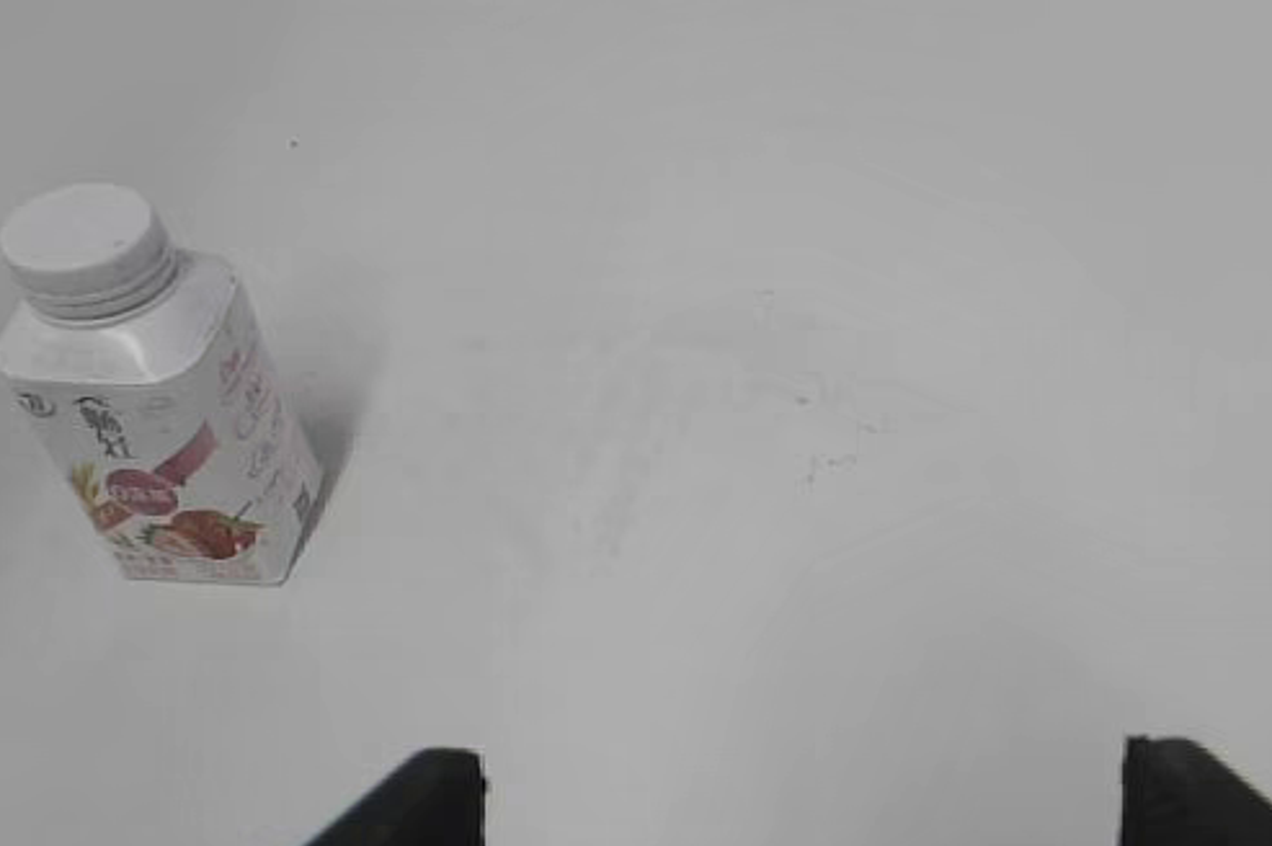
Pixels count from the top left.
Operator: What's the end-to-end length of the bottle in m? A rough figure will do.
Robot: 0.13 m
